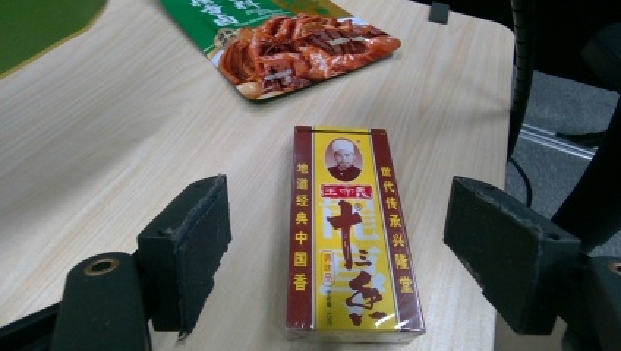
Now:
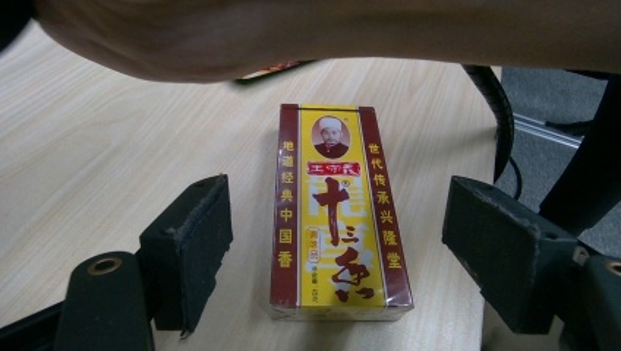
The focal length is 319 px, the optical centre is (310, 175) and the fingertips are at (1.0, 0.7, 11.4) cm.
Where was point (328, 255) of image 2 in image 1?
[342, 278]
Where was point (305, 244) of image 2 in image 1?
[319, 268]
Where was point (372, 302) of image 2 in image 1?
[385, 325]
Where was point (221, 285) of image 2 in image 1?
[237, 306]
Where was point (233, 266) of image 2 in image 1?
[248, 286]
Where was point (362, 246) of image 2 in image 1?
[375, 269]
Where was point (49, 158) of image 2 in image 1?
[73, 176]
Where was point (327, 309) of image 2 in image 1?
[341, 332]
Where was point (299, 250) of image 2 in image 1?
[314, 273]
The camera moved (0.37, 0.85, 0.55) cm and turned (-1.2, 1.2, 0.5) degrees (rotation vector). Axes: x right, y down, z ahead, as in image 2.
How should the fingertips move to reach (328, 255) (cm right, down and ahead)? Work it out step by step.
In image 1: (342, 278)
Lens distortion: small
With the camera's turn undone = (342, 278) rotated by (1.2, -1.2, -0.5) degrees = (336, 270)
Parallax in y = 270 - 255 = 15 px
Pixels from centre = 270 - 175 = 95 px
Depth = (focal length * move down - pixels from centre * move ahead) / parallax = (319 * 0.85 - 95 * 0.55) / 15 = (271.15 - 52.25) / 15 = 218.9 / 15 = 14.6 cm
Right of the camera = (x - centre x) * depth / focal length = (328 - 310) * 14.6 / 319 = 0.8 cm
Down from the camera = (y - centre y) * depth / focal length = (255 - 175) * 14.6 / 319 = 3.7 cm
Offset = (right, down, depth) - fingertips = (0.8, 3.7, 14.6) - (1.0, 0.7, 11.4) = (-0.2, 3.0, 3.2) cm
Is that point where the fingertips would close? no
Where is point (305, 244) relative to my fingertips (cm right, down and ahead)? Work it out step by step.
In image 1: (319, 268)
Lens distortion: small
With the camera's turn undone = (319, 268) rotated by (1.2, -1.2, -0.5) degrees = (313, 261)
Parallax in y = 261 - 244 = 17 px
Pixels from centre = 261 - 175 = 86 px
Depth = (focal length * move down - pixels from centre * move ahead) / parallax = (319 * 0.85 - 86 * 0.55) / 17 = (271.15 - 47.3) / 17 = 223.85 / 17 = 13.2 cm
Right of the camera = (x - centre x) * depth / focal length = (305 - 310) * 13.2 / 319 = -0.2 cm
Down from the camera = (y - centre y) * depth / focal length = (244 - 175) * 13.2 / 319 = 2.9 cm
Offset = (right, down, depth) - fingertips = (-0.2, 2.9, 13.2) - (1.0, 0.7, 11.4) = (-1.2, 2.2, 1.8) cm
Is that point where the fingertips would close? no
